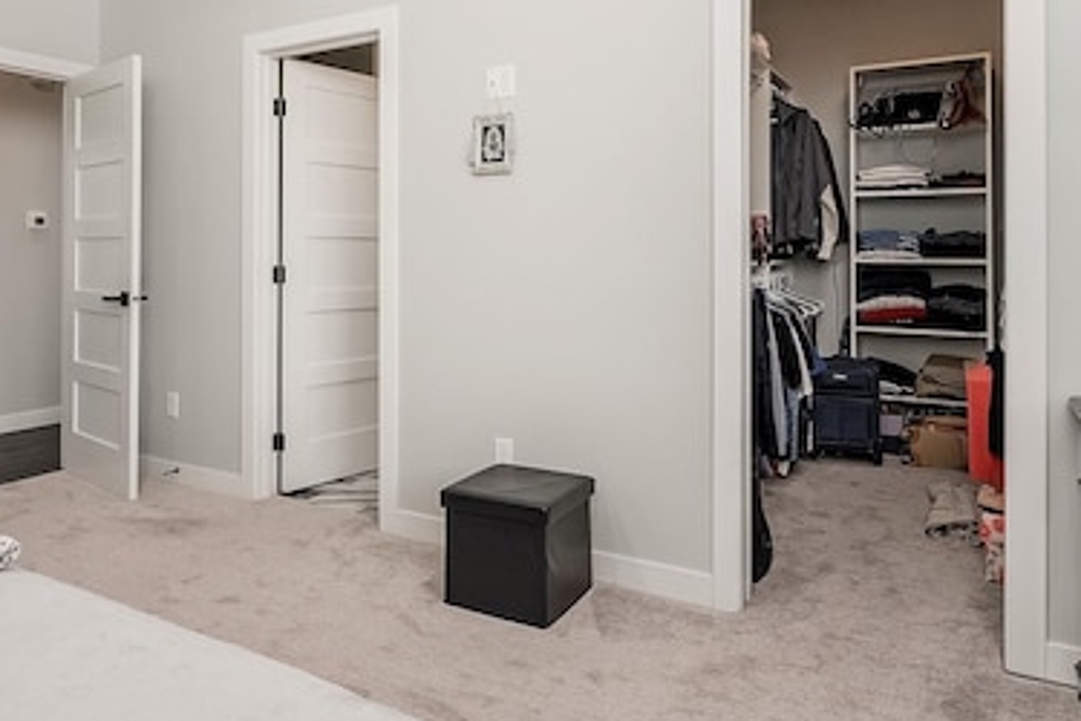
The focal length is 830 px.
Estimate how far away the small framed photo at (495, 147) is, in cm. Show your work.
Opposite edges: (492, 113), (492, 175)
True span: about 22.5 cm
Apparent span = 175 - 113 = 62 px
Depth = focal length * true span / apparent span = 830 * 22.5 / 62 = 301.2 cm
